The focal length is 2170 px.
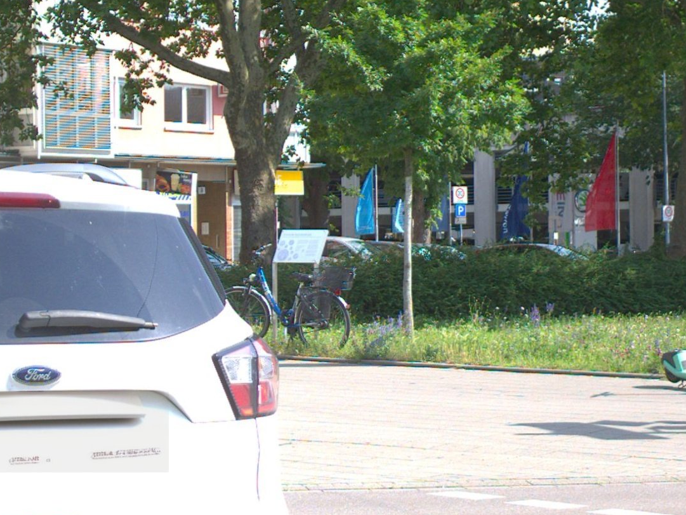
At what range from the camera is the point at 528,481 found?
13.9m

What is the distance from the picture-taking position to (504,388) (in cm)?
1995

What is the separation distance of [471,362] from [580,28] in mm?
21988

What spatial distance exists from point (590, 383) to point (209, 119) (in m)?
41.1

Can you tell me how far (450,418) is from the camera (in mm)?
17825

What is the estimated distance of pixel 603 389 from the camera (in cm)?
1987

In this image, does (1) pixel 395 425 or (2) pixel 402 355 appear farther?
(2) pixel 402 355

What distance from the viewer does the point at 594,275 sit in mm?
37685

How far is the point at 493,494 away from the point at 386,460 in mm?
1953

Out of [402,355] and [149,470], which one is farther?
[402,355]

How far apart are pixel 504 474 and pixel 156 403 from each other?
9277 mm

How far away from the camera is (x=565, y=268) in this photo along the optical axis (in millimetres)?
37760

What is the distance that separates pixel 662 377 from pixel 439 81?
5.41 metres

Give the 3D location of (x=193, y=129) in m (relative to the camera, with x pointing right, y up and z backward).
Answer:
(-4.15, 3.52, -60.25)

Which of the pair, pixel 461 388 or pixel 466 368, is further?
pixel 466 368

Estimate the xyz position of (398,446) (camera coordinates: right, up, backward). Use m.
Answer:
(0.41, -1.37, -15.90)

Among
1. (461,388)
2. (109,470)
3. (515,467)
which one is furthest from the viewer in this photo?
(461,388)

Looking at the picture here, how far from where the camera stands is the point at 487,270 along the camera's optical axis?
123 ft

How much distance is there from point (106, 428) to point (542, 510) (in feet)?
24.2

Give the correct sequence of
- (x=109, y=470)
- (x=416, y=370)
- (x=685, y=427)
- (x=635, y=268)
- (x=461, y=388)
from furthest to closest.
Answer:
(x=635, y=268) → (x=416, y=370) → (x=461, y=388) → (x=685, y=427) → (x=109, y=470)

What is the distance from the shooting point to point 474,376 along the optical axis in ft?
69.3

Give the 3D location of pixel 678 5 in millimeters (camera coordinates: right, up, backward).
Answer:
(6377, 4753, -41413)

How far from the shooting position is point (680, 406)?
60.8 ft
